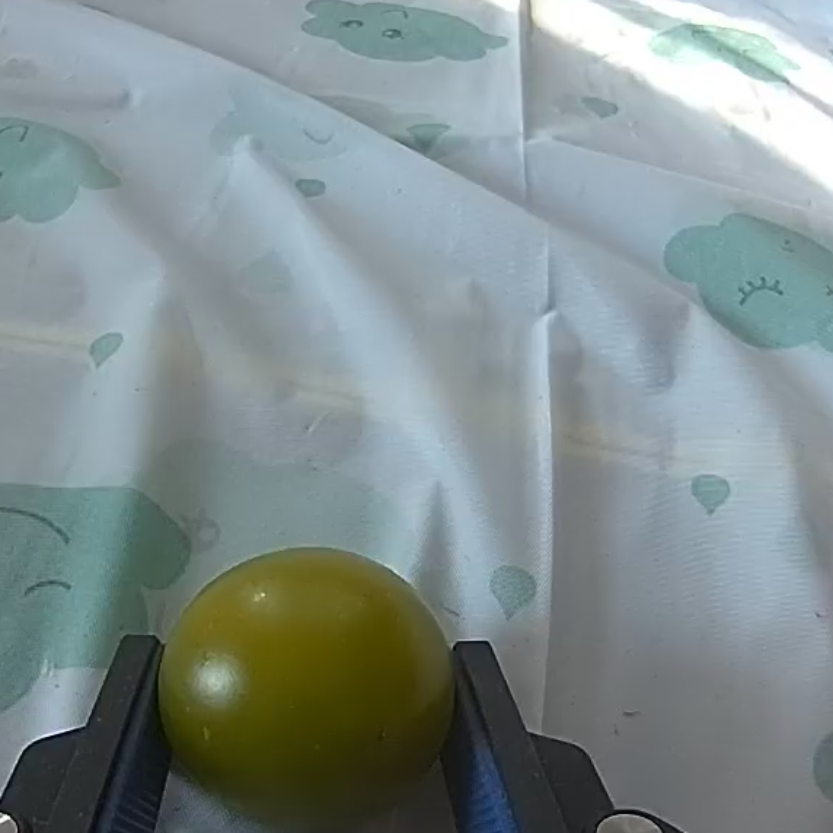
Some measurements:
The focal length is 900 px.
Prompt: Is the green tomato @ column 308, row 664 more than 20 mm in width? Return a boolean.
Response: true

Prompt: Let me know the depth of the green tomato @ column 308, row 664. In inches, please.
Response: 4

